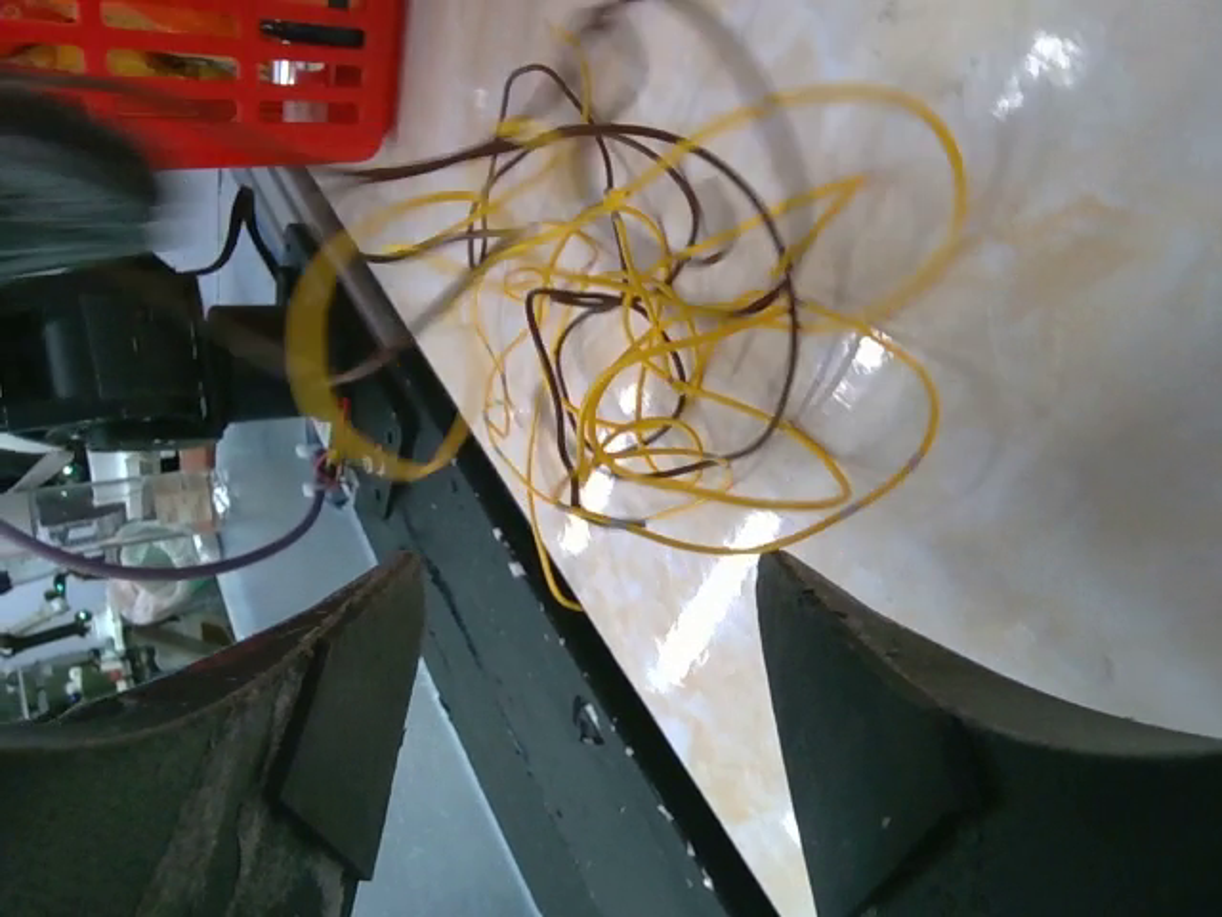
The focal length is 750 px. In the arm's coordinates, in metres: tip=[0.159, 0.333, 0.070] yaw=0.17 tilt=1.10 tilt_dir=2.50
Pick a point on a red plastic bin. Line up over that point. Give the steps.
Red plastic bin: pixel (222, 94)
Going straight down, the gripper lands at: (789, 523)
Offset right in the image ≈ -0.212 m
Offset up in the image ≈ 0.135 m
Image right, in the arm's axes = (cos(yaw), sin(yaw)) = (cos(0.17), sin(0.17)) = (0.986, 0.169)
Image up, in the arm's axes = (-sin(yaw), cos(yaw)) = (-0.169, 0.986)
Move = offset right × image right + offset up × image up = -0.212 × (0.986, 0.169) + 0.135 × (-0.169, 0.986) = (-0.232, 0.097) m
New position = tip + move = (0.159, 0.333) + (-0.232, 0.097) = (-0.073, 0.430) m
Distance to move = √((-0.232)² + 0.097²) = 0.251 m
Lined up to begin with (within 0.02 m)? 0.251 ≥ 0.02, so no
